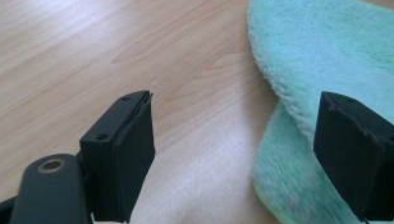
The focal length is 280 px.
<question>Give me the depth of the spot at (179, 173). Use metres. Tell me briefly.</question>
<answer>The spot at (179, 173) has a depth from the camera of 0.168 m.</answer>
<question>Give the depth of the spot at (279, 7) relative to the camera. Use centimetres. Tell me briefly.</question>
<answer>The spot at (279, 7) appears at a camera distance of 23.0 cm.</answer>
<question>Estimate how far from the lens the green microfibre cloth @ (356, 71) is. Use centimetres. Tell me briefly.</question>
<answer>Measured from the camera, the green microfibre cloth @ (356, 71) is 19.7 cm away.</answer>
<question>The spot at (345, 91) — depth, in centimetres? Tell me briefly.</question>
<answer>The z-distance from the camera to the spot at (345, 91) is 18.2 cm.</answer>
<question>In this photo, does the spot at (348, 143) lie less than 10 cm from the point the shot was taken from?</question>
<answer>Yes.</answer>
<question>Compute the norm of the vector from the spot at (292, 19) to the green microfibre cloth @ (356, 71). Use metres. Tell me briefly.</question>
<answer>distance from the spot at (292, 19) to the green microfibre cloth @ (356, 71) is roughly 0.066 m</answer>
